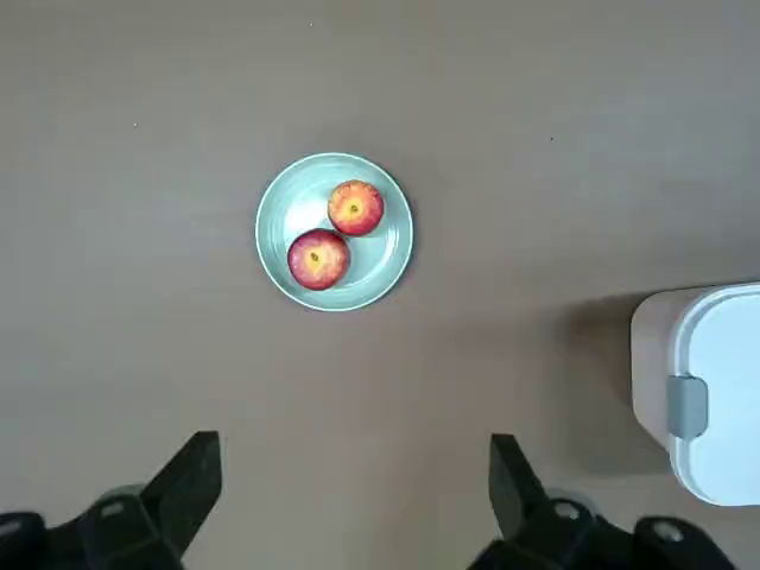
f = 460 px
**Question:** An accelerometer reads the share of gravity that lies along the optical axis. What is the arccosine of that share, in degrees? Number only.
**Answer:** 6

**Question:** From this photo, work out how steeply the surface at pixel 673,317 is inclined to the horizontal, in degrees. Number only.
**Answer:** 80

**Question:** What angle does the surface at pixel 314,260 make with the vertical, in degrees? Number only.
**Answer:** 89

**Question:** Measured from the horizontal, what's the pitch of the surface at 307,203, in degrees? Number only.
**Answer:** 4

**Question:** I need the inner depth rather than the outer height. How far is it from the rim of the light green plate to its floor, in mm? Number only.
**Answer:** 20

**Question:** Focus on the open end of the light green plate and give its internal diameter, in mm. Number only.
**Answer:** 189

